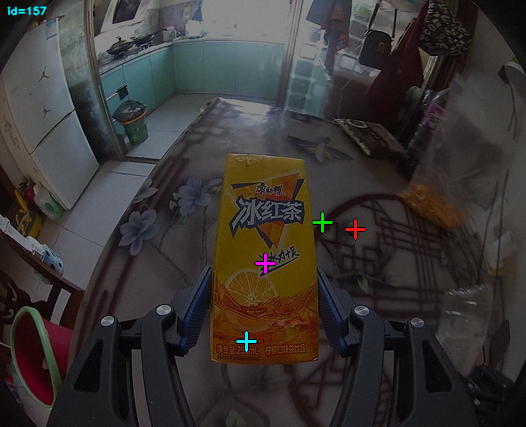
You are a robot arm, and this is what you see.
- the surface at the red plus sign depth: 260 millimeters
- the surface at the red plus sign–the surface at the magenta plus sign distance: 200 millimeters
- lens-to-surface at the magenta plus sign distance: 105 millimeters
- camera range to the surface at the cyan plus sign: 86 millimeters
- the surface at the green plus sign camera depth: 260 millimeters
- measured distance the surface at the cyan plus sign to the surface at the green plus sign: 202 millimeters
